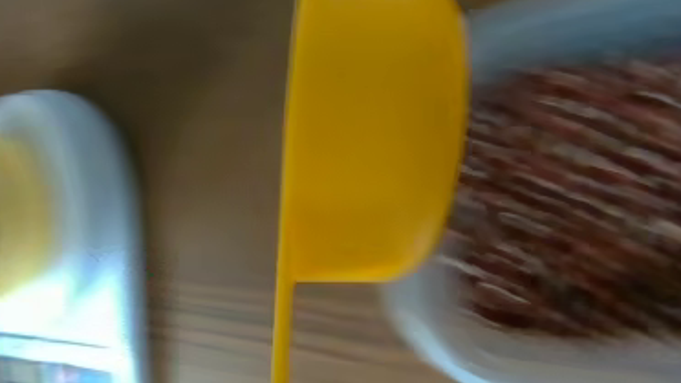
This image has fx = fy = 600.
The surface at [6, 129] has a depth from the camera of 35.8 cm.
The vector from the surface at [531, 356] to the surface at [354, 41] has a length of 14.0 cm.
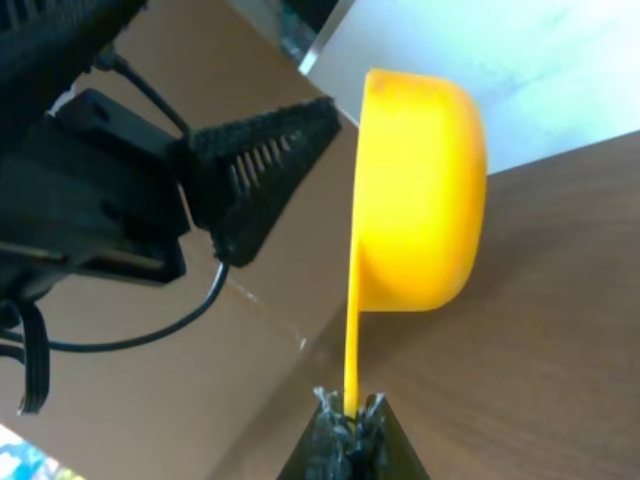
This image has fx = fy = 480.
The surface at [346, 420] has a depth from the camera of 7.9 cm.
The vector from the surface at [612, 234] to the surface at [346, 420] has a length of 46.8 cm.
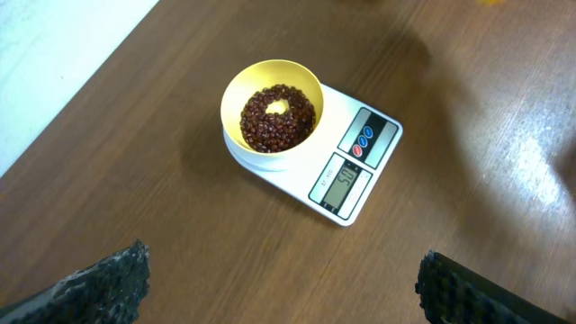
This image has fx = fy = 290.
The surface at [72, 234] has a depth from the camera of 40.0 cm.
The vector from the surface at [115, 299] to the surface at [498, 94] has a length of 47.1 cm.
